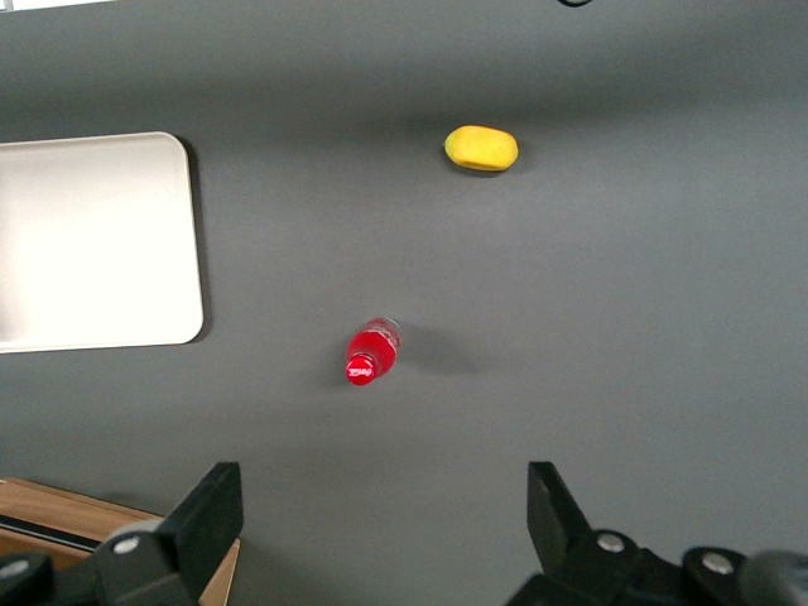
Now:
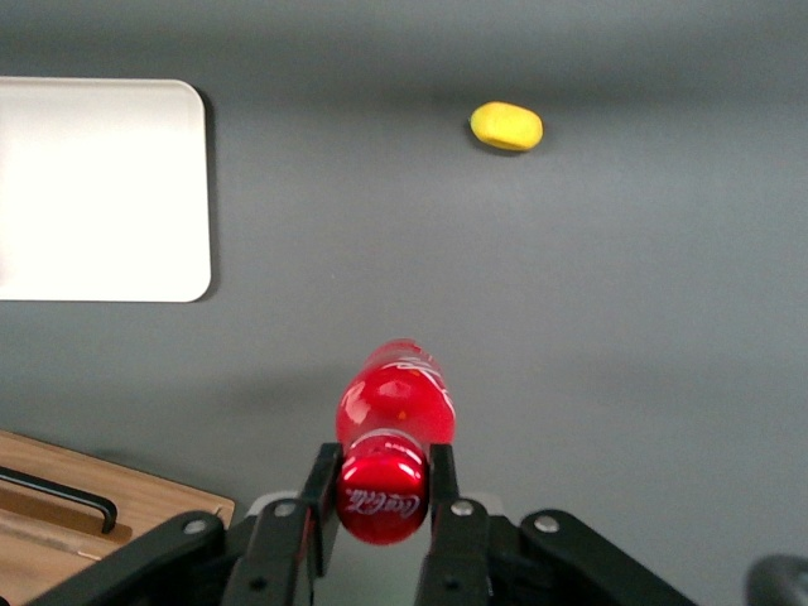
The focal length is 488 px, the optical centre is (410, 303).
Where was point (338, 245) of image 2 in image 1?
[325, 278]
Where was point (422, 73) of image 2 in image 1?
[394, 103]
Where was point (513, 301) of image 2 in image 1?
[504, 322]
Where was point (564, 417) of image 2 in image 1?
[568, 438]
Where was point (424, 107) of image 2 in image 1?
[399, 136]
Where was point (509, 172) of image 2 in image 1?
[489, 193]
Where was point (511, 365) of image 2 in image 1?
[508, 388]
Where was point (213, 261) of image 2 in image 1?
[205, 302]
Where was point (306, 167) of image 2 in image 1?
[287, 204]
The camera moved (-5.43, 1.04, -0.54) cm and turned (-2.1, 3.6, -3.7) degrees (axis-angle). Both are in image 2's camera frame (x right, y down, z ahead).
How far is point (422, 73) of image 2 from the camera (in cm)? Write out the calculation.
Match in image 1: (394, 103)
Lens distortion: small
Corrected for the turn = (394, 103) rotated by (2.1, -3.6, 3.7) degrees = (377, 79)
Disparity in x = 377 − 422 = -45 px
Pixels from centre = 377 − 410 = -33 px
Depth = (focal length × move right − pixels from centre × move ahead) / disparity = (488 × (-5.43) − (-33) × (-0.54)) / (-45) = (-2649.84 − 17.82) / (-45) = -2667.66 / (-45) = 59.3 cm
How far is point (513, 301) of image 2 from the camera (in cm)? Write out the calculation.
Match in image 1: (504, 322)
Lens distortion: small
Corrected for the turn = (504, 322) rotated by (2.1, -3.6, 3.7) degrees = (472, 309)
Disparity in x = 472 − 513 = -41 px
Pixels from centre = 472 − 410 = 62 px
Depth = (focal length × move right − pixels from centre × move ahead) / disparity = (488 × (-5.43) − 62 × (-0.54)) / (-41) = (-2649.84 − (-33.48)) / (-41) = -2616.36 / (-41) = 63.8 cm
